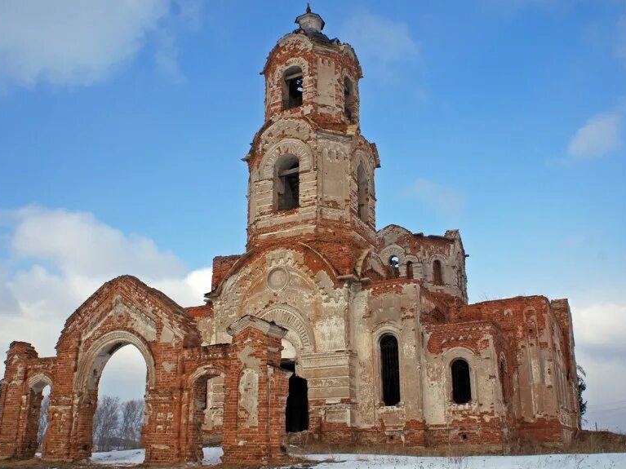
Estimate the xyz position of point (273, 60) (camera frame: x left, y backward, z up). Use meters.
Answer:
(1.52, -25.38, 6.60)

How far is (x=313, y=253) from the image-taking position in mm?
21375

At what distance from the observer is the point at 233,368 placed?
14.4m

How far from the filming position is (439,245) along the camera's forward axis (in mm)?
30420

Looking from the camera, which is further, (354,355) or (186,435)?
(354,355)

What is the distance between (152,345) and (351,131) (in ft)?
36.3

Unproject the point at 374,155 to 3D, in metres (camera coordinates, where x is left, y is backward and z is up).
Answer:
(-2.31, -25.18, 2.99)

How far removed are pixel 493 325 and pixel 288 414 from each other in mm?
7237

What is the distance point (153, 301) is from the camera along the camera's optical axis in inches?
639

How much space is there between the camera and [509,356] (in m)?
21.4

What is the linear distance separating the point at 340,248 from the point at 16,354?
9.85m

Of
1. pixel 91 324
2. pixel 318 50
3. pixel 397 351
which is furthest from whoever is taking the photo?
pixel 318 50

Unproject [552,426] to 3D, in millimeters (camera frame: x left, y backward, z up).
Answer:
(-7385, -20486, -5948)

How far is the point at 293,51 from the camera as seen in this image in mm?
24913

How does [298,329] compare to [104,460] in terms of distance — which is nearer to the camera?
[104,460]

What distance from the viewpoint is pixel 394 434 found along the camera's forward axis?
19.2 m

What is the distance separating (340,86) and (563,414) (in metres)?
13.9

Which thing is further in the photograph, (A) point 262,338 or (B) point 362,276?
(B) point 362,276

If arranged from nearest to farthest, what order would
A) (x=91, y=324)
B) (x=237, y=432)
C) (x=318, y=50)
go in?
(x=237, y=432) < (x=91, y=324) < (x=318, y=50)

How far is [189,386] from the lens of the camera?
49.6 feet

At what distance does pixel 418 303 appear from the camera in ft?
66.0

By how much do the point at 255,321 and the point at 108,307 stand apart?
4.75 m

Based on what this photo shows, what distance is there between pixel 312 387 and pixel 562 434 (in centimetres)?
799
